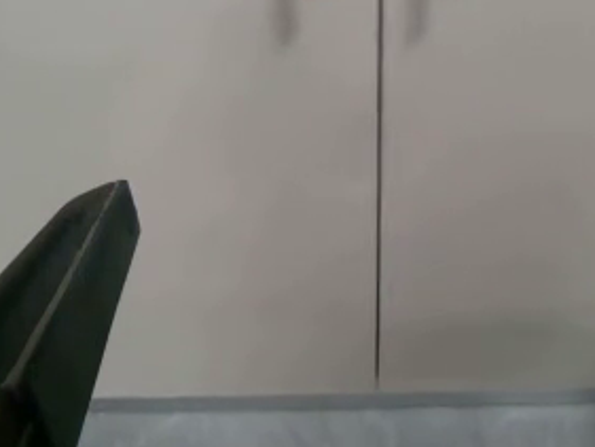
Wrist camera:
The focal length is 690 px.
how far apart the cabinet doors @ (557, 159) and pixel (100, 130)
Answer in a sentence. It's about 12.4 inches.
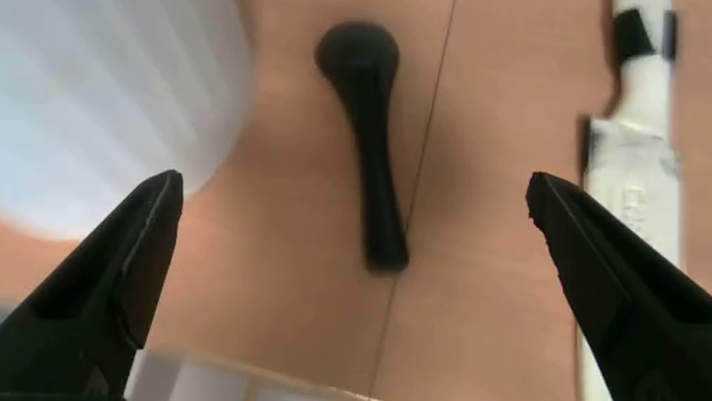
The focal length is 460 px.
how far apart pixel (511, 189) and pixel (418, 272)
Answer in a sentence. It's about 2.5 inches.
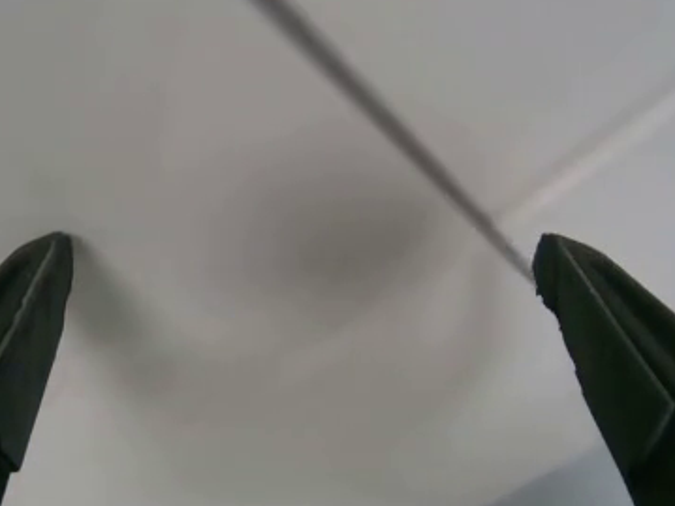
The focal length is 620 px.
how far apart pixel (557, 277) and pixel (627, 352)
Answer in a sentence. It's about 1.2 inches.
